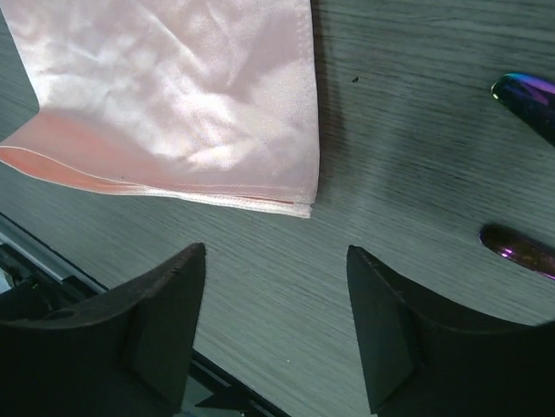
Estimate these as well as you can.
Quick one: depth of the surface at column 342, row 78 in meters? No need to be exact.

0.16

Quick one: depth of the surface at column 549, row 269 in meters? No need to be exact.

0.14

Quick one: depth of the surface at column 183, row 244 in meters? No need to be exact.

0.27

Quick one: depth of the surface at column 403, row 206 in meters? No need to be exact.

0.17

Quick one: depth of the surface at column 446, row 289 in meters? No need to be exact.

0.17

